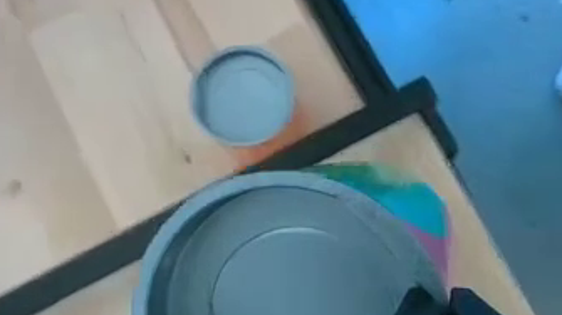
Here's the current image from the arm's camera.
Which sits closer to the camera, pixel (187, 265) or pixel (334, 114), in this frame?
[A] pixel (187, 265) [B] pixel (334, 114)
Answer:
A
How far does the can at (277, 314) lie from the point of view of this shot?
[A] 1.4 in [B] 4.8 in [C] 2.6 in
Answer:
B
What distance is pixel (151, 44) from the camera at?
[A] 36.2 in [B] 17.0 in [C] 24.8 in
Answer:
B
